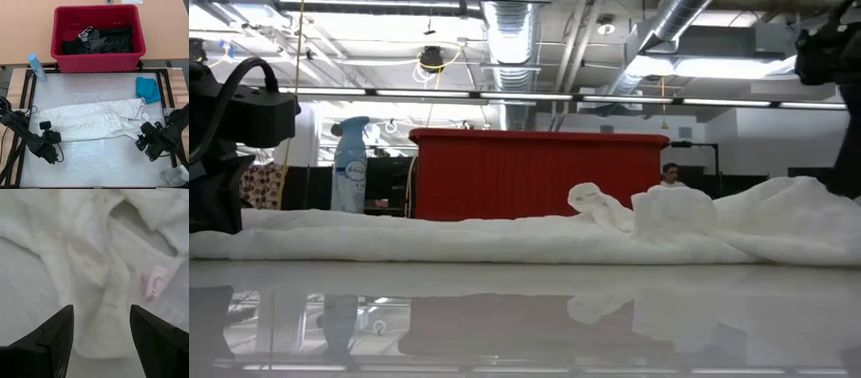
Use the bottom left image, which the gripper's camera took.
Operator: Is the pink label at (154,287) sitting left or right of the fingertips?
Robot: right
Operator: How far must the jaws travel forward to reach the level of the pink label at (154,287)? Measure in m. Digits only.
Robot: 0.061
